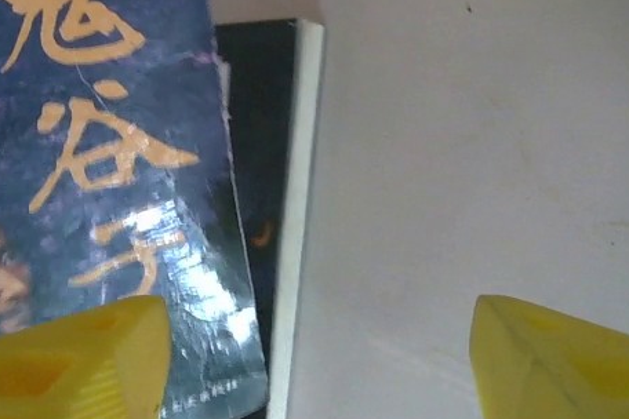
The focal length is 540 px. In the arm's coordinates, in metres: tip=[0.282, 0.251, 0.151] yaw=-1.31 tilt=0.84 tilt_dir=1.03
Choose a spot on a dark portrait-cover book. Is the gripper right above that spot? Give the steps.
Dark portrait-cover book: pixel (50, 112)
Where the gripper would land: (548, 249)
Gap right in the picture: about -0.087 m
Gap up in the picture: about 0.043 m
Picture right, in the arm's axes = (cos(yaw), sin(yaw)) = (cos(-1.31), sin(-1.31)) = (0.258, -0.966)
Picture up, in the arm's axes = (-sin(yaw), cos(yaw)) = (0.966, 0.258)
Move = gap right * picture right + gap up * picture up = -0.087 * (0.258, -0.966) + 0.043 * (0.966, 0.258) = (0.019, 0.095) m
New position = tip + move = (0.282, 0.251) + (0.019, 0.095) = (0.301, 0.346) m
Distance to move = sqrt(0.019^2 + 0.095^2) = 0.097 m
Lined up (within 0.02 m)? 0.097 >= 0.02, so no
